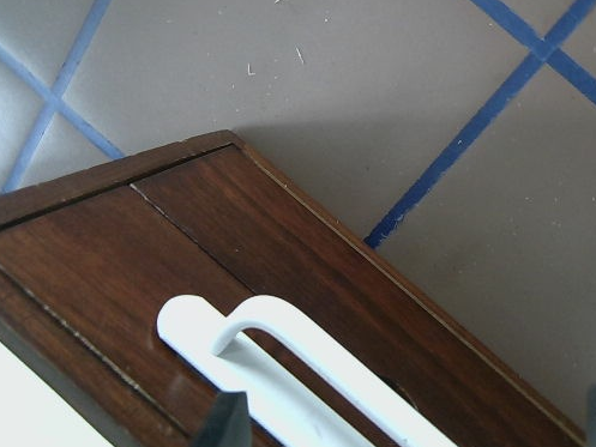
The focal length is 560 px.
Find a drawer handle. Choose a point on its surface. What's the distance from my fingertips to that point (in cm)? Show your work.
Where the fingertips would meet: at (414, 399), depth ~ 16.0 cm
Drawer handle: at (206, 337), depth ~ 21.0 cm
Forward = object depth - fingertip depth = 21.0 - 16.0 = 5.0 cm
Right of the fingertips ~ -7.4 cm
Down from the fingertips ~ -0.6 cm
Straight-line distance = sqrt(forward**2 + right**2 + down**2) = sqrt(5.0**2 + (-7.4)**2 + (-0.6)**2) = 9.0 cm
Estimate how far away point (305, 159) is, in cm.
35.9
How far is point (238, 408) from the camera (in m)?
0.14
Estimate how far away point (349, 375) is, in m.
0.20
